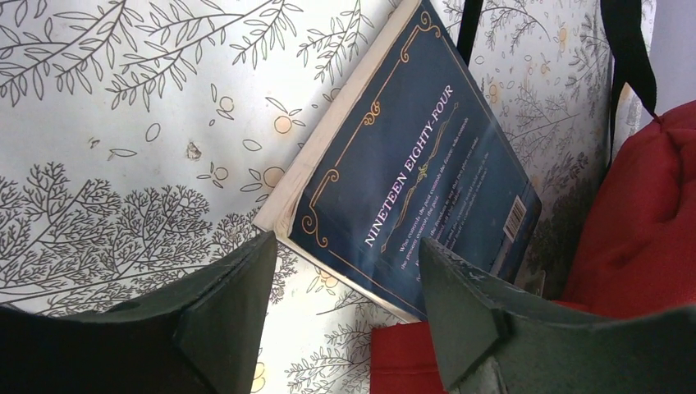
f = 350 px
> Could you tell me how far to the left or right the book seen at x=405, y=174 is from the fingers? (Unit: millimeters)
My estimate is 31 millimetres to the right.
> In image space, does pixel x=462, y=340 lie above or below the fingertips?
In the shot, pixel x=462, y=340 is below the fingertips.
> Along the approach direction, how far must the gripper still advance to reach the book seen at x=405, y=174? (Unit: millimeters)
That'd be 48 millimetres.
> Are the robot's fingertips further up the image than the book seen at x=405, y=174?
No.
